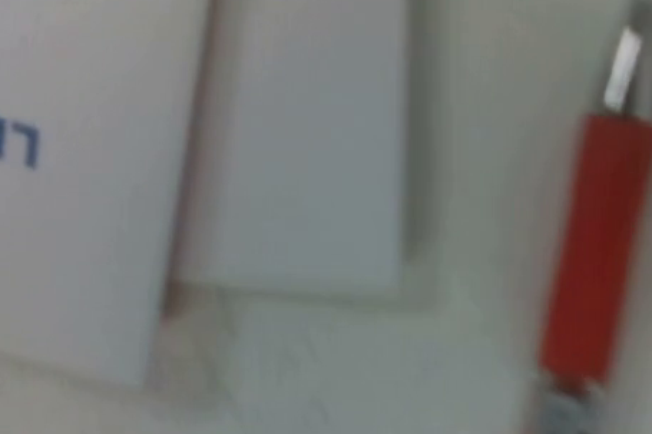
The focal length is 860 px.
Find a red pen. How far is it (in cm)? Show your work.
Position in the image: (619, 143)
Endpoints: (542, 334), (614, 348)
Apparent size = √((614 − 542)² + (348 − 334)²) = 73 px
Actual size ≈ 1.2 cm
Depth = focal length × actual size / apparent size = 860 × 1.2 / 73 = 14.1 cm
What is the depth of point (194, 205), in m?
0.154
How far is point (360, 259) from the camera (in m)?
0.156
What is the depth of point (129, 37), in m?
0.146
